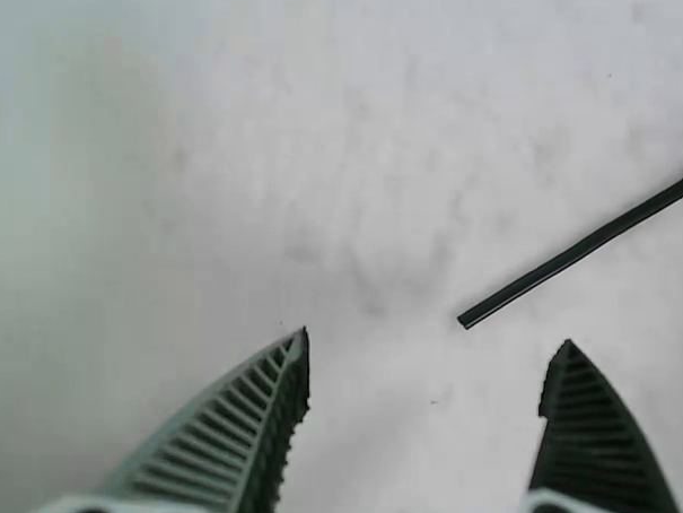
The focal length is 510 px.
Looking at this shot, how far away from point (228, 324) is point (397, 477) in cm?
7.2

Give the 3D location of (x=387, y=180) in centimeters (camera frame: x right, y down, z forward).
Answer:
(1.5, -2.5, 16.9)

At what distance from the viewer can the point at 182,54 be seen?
7.24 inches

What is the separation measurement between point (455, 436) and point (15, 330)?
15.2 cm

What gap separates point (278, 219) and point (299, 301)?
0.093ft

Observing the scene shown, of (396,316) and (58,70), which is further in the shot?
(58,70)

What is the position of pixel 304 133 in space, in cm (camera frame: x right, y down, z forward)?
(-1.3, -4.2, 17.4)

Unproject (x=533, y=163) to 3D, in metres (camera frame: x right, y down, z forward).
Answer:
(0.061, -0.030, 0.164)

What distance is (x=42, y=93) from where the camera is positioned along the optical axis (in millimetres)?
188

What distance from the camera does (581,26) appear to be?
0.550 feet

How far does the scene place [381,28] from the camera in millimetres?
176

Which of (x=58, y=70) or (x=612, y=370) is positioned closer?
(x=612, y=370)

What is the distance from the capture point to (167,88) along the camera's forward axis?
0.599ft

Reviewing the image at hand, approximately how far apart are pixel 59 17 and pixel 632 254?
0.218 m

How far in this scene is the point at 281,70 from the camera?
0.178m

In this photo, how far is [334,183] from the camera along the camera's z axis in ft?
0.560

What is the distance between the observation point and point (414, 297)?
0.163m

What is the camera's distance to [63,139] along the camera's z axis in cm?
18.5

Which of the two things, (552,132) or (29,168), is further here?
(29,168)

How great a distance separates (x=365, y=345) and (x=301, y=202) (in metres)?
0.052

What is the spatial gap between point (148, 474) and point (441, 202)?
0.389ft
